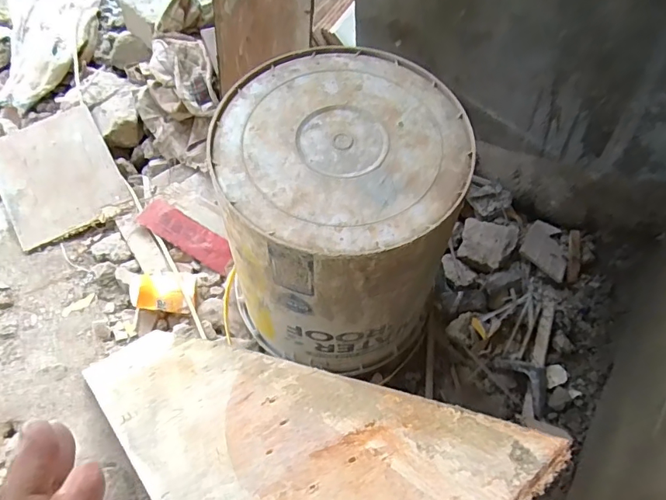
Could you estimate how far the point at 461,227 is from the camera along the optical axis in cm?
89.1

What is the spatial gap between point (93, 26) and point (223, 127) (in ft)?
2.827

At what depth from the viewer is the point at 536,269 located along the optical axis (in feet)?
2.752

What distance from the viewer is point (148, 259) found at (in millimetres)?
841

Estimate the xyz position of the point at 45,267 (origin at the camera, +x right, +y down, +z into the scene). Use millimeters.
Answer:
(-514, 31, 860)

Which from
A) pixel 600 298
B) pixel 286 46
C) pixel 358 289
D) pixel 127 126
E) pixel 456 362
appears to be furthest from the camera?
pixel 127 126

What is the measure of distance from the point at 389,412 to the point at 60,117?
0.994 meters

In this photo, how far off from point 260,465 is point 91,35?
1.191 meters

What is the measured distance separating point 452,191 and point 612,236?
60.0cm

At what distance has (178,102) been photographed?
933 mm

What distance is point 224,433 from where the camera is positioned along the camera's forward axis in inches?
11.25

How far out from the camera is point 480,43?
74.1 cm

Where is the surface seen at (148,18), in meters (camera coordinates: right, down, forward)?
(-0.379, -0.476, 0.988)

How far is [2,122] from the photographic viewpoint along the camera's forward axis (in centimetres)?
112.8

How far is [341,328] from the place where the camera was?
0.572 metres

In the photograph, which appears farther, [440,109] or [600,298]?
[600,298]

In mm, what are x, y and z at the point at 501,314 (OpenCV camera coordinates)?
(281, 108, 805)

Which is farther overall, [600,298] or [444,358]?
[600,298]

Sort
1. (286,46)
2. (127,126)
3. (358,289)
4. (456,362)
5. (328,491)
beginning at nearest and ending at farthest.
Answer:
(328,491) < (358,289) < (286,46) < (456,362) < (127,126)

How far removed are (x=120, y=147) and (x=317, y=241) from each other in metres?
0.730

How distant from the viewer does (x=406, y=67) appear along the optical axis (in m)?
0.543

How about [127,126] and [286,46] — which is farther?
[127,126]

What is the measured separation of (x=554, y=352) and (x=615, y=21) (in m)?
0.483
